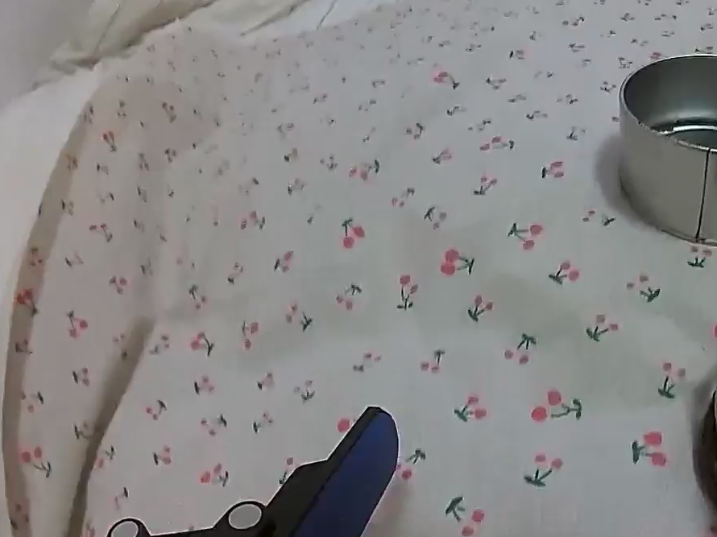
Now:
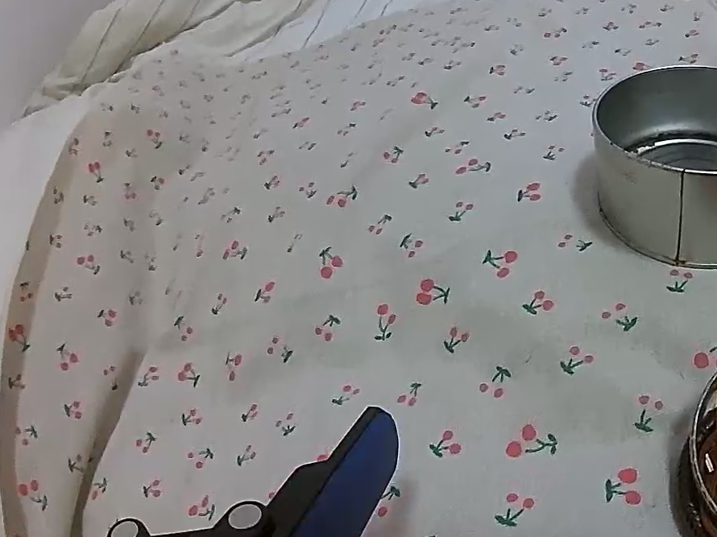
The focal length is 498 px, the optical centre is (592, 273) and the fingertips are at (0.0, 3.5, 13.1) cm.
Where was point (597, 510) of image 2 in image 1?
[624, 471]
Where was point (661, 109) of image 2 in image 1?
[683, 95]
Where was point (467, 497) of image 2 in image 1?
[494, 460]
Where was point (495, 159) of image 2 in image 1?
[518, 137]
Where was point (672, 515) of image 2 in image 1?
[696, 477]
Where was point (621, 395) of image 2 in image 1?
[645, 362]
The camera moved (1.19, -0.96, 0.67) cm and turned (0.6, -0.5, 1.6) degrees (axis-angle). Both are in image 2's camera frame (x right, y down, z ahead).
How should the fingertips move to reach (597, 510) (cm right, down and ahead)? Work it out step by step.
In image 1: (624, 471)
Lens distortion: noticeable, but triangulation still works here
Without the rotation = (624, 471) rotated by (-0.6, 0.5, -1.6) degrees = (634, 476)
Disparity in x = 634 − 597 = 37 px
Pixels from centre = 634 − 592 = 42 px
Depth = (focal length × move right − pixels from centre × move ahead) / disparity = (498 × 1.19 − 42 × 0.67) / 37 = (592.62 − 28.14) / 37 = 564.48 / 37 = 15.3 cm
Right of the camera ≈ 0.2 cm
Down from the camera ≈ 7.9 cm
From the fingertips = (right, down, depth) − fingertips = (0.2, 7.9, 15.3) − (0.0, 3.5, 13.1) = (0.2, 4.4, 2.2) cm
Would closing now pinch that exact spot? no
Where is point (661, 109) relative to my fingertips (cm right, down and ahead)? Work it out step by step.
In image 1: (683, 95)
Lens distortion: too large to triangulate
Depth by eye ≈ 25.4 cm
Right of the camera ≈ 3.7 cm
Down from the camera ≈ -8.8 cm
From the fingertips = (right, down, depth) − fingertips = (3.7, -8.8, 25.4) − (0.0, 3.5, 13.1) = (3.7, -12.3, 12.3) cm
Would closing now pinch that exact spot? no
